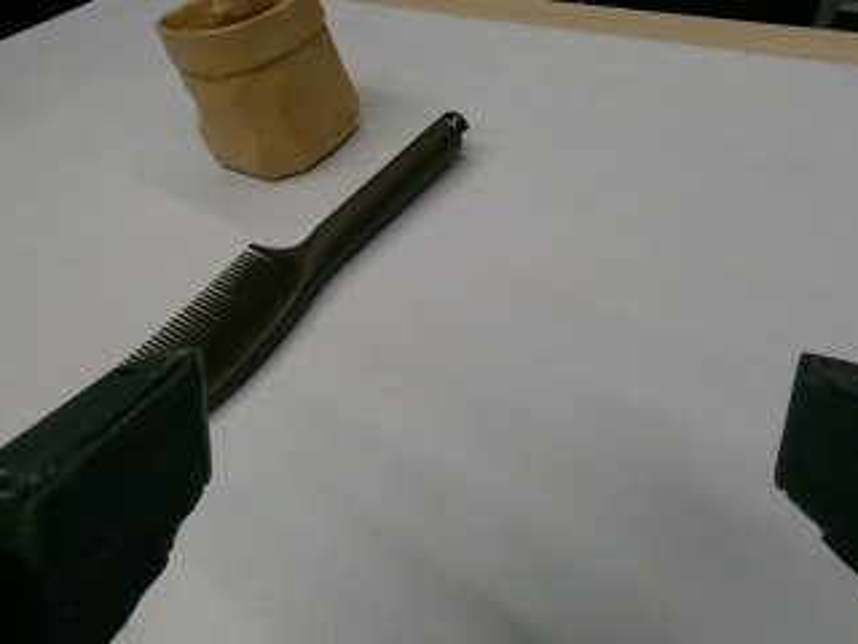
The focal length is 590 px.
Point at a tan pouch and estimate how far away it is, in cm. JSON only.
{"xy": [266, 81], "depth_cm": 26.9}
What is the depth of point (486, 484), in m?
0.171
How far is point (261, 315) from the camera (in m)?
0.227
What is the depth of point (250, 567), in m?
0.165
